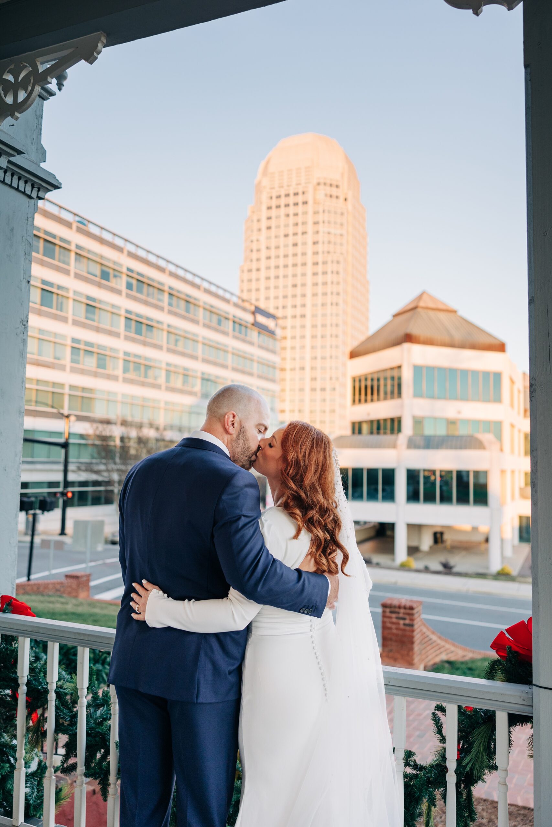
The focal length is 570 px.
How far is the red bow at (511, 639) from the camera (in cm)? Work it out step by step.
Edges: (531, 616), (531, 663)
True span ≈ 11.4 cm
Span in pixels = 663 - 616 = 47 px
Distance from the camera = focal length × true span / span in pixels = 570 × 11.4 / 47 = 138.3 cm
